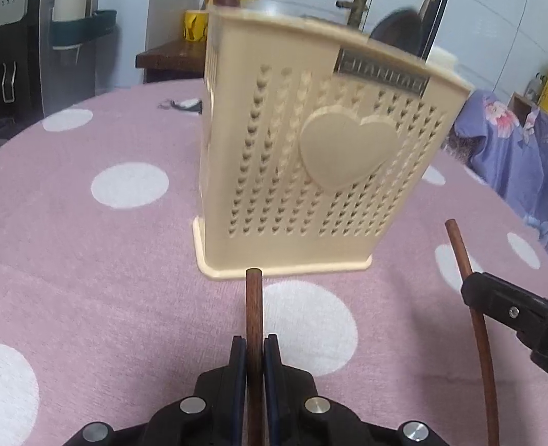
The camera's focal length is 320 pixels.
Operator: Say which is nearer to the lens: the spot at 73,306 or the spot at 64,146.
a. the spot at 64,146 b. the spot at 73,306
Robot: b.
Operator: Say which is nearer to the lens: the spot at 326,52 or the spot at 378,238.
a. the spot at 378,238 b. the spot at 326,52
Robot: b.
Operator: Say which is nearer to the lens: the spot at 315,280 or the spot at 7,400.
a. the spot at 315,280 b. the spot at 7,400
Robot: b.
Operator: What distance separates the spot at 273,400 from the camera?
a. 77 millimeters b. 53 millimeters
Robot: a.
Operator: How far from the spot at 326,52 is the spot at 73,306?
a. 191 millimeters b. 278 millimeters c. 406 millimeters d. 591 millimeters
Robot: a.
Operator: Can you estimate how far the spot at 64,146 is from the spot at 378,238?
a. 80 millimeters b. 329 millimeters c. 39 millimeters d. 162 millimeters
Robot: b.
